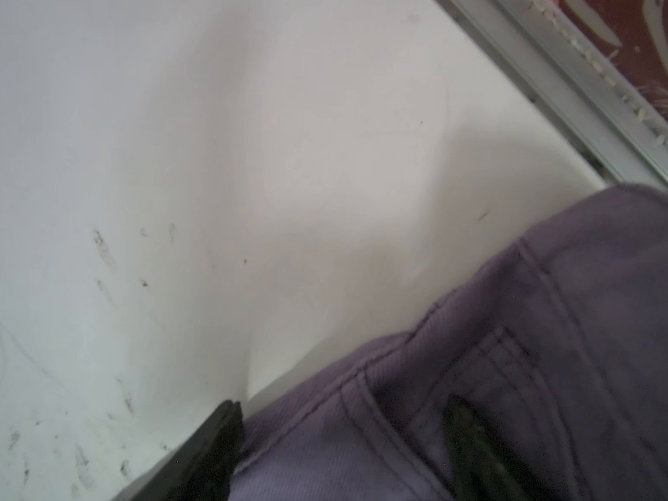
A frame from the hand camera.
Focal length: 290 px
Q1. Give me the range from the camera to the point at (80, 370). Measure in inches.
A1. 4.1 inches.

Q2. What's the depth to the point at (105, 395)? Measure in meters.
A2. 0.105 meters.

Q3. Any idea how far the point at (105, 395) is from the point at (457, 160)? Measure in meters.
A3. 0.144 meters.

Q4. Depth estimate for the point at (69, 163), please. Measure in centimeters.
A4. 10.4 centimeters.

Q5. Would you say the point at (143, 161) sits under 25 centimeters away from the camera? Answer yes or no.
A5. Yes.

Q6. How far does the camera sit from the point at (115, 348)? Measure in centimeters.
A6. 10.4 centimeters.

